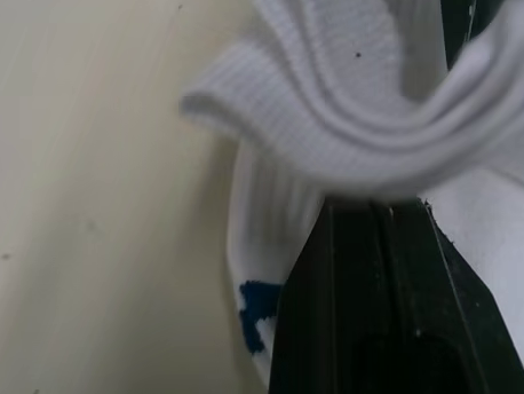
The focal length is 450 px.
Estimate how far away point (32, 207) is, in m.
0.11
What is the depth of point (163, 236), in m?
0.10
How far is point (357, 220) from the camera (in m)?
0.07
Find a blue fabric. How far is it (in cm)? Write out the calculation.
Pixel: (260, 294)
Edges: (248, 349), (261, 282)
Size in pixels = √((261 − 248)² + (349 − 282)²) = 68 px
True size ≈ 1.4 cm
Distance = focal length × true size / size in pixels = 450 × 1.4 / 68 = 9.3 cm
